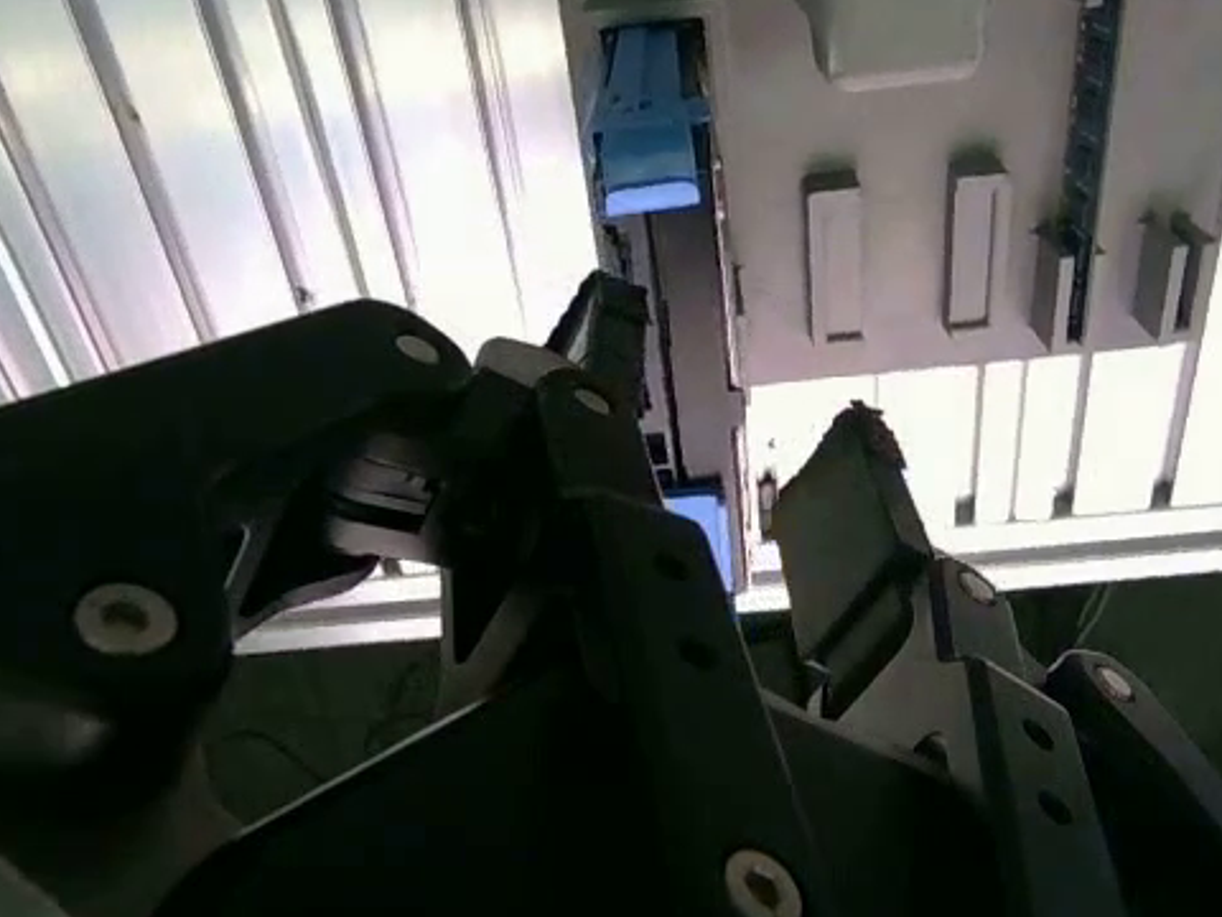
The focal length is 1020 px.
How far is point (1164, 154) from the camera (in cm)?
32.7
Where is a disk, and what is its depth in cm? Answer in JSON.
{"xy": [650, 141], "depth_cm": 17.8}
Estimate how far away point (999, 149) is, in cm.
32.5
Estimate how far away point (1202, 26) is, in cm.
30.7
